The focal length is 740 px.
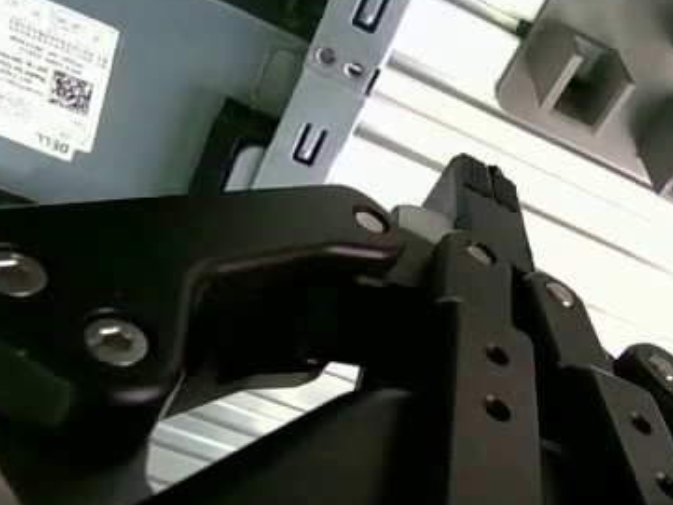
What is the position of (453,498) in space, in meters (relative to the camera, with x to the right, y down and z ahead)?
(0.011, 0.023, 0.068)

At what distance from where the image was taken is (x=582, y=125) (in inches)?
11.98

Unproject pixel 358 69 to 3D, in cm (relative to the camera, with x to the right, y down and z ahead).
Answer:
(0.5, -4.2, 16.9)

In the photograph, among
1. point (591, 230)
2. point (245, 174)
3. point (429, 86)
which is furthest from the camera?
point (591, 230)

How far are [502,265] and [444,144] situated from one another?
254 millimetres

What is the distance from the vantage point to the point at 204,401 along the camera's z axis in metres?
0.099

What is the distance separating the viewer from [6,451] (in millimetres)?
73

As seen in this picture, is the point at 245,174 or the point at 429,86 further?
the point at 429,86

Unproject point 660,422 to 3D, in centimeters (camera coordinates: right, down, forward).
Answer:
(4.3, 2.3, 9.3)

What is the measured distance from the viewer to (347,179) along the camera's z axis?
0.385 meters

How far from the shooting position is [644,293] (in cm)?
40.4

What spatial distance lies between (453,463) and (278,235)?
0.042m

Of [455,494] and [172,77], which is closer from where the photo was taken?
[455,494]

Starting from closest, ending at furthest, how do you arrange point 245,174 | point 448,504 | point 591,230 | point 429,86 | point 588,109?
point 448,504 < point 245,174 < point 588,109 < point 429,86 < point 591,230

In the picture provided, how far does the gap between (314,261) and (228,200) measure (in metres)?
0.015

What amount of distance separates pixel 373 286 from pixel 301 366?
0.051ft

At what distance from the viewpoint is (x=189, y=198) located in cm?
10.1

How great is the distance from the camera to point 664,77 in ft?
1.072

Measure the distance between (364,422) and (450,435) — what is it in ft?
0.041

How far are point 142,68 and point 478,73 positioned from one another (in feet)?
0.636

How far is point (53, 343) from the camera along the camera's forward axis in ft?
0.236

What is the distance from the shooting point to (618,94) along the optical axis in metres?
0.295

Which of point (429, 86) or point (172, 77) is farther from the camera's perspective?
point (429, 86)
